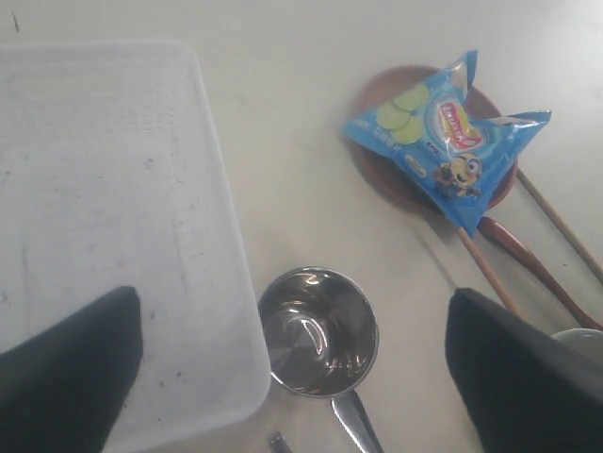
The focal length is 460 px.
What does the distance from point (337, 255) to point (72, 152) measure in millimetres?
195

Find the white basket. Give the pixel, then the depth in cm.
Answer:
(105, 217), 30.3 cm

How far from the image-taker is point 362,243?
343 millimetres

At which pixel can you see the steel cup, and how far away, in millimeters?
(319, 330), 290 millimeters

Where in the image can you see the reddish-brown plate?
(386, 180)

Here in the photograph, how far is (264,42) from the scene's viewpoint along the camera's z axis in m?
0.403

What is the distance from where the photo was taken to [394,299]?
330mm

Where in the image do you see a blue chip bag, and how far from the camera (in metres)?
[443,132], 0.333 metres

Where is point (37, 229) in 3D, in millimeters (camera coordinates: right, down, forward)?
(-163, 15, 290)

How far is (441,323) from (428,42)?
0.877 feet

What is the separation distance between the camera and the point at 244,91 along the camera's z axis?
37.7cm

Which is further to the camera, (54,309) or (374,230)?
(374,230)

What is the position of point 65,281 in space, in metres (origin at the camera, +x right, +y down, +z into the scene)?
(-0.141, 0.046, 0.282)

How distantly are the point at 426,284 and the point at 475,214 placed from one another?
61mm

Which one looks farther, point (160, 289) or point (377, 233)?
point (377, 233)

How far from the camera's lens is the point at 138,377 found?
0.269 metres

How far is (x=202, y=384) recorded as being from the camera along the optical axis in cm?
27.4

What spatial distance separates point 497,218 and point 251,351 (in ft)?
0.818

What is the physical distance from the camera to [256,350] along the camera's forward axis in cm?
21.6

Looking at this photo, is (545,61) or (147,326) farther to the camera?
(545,61)

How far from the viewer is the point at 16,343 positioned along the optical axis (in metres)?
0.262
